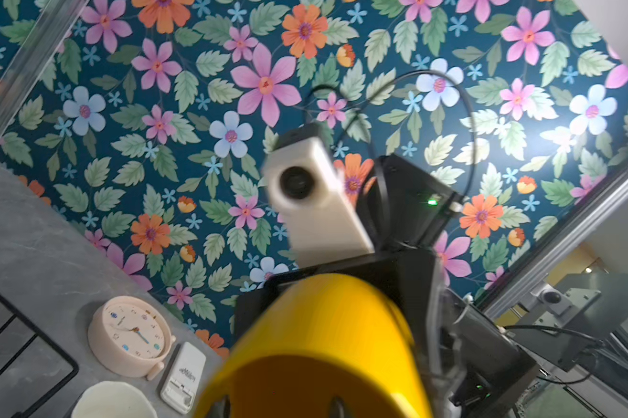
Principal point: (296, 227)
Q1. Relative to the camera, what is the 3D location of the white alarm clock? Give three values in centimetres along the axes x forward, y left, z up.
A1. [49.7, 22.9, -15.4]

